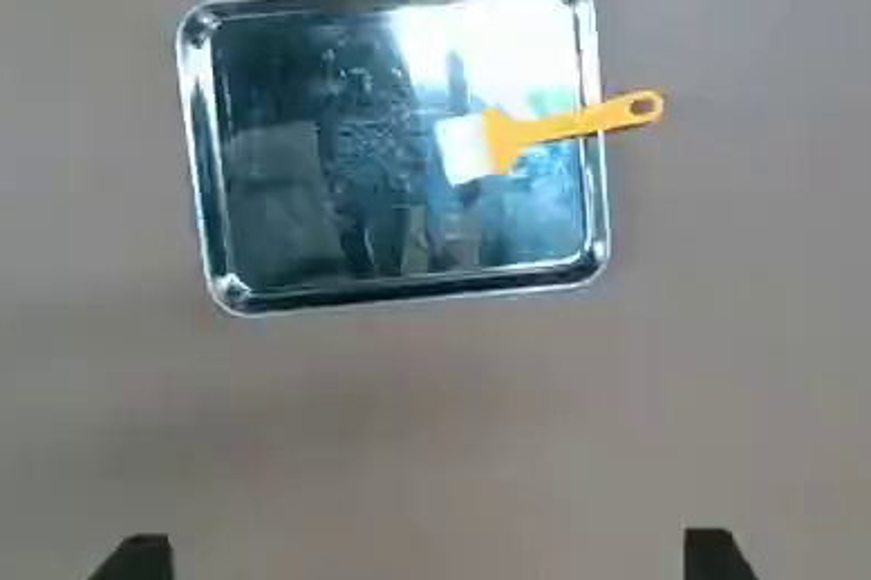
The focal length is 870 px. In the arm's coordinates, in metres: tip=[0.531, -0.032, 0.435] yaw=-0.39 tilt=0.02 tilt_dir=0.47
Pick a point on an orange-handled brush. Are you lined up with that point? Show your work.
Orange-handled brush: at (536, 128)
Spot straight below the gripper: (466, 248)
Offset right in the picture ≈ 0.047 m
Offset up in the picture ≈ 0.079 m
Picture right, in the arm's axes = (cos(yaw), sin(yaw)) = (cos(-0.39), sin(-0.39)) = (0.925, -0.380)
Picture up, in the arm's axes = (-sin(yaw), cos(yaw)) = (0.380, 0.925)
Move = offset right × picture right + offset up × picture up = 0.047 × (0.925, -0.380) + 0.079 × (0.380, 0.925) = (0.073, 0.055) m
New position = tip + move = (0.531, -0.032) + (0.073, 0.055) = (0.604, 0.023) m
Length of the move = √(0.073² + 0.055²) = 0.091 m
Lined up (within 0.02 m)? 0.091 ≥ 0.02, so no
